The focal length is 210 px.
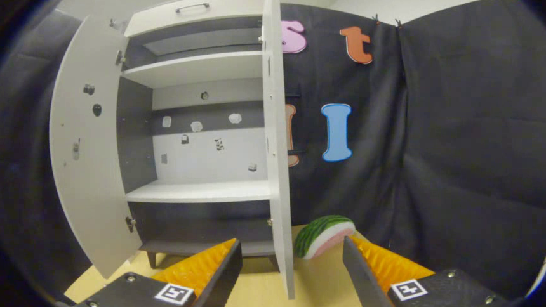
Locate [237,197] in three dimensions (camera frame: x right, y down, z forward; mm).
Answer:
(-107, 147, 582)

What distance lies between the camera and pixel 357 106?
925mm

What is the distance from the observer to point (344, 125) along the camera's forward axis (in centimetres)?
92.2

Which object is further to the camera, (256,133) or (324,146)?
(324,146)

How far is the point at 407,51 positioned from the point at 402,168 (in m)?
0.81

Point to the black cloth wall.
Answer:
[472, 141]

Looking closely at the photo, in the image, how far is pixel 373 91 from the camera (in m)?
0.93

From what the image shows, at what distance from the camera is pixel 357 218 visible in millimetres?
1000

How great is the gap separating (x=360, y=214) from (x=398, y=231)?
307mm

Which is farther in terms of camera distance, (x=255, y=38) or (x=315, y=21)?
(x=315, y=21)

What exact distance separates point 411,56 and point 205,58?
3.658 ft

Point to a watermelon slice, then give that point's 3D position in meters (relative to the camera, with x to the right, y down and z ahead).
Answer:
(322, 235), at (0.195, 0.371, 0.739)

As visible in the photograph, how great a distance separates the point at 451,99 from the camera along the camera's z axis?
0.67m

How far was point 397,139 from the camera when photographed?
959 millimetres

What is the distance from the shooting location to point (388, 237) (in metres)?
1.04

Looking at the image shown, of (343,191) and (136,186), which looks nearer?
(136,186)

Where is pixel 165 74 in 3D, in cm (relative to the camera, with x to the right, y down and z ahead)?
(-36.4, -29.8, 56.8)

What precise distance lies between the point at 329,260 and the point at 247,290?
362 millimetres

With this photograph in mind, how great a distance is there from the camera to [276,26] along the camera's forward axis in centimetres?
26.9
